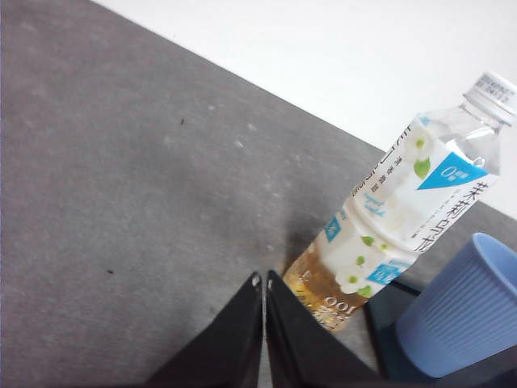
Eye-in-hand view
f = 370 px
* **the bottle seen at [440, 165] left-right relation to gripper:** Right
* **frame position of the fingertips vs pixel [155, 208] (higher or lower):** Lower
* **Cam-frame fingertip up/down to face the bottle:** Up
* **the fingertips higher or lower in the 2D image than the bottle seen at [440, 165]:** Lower
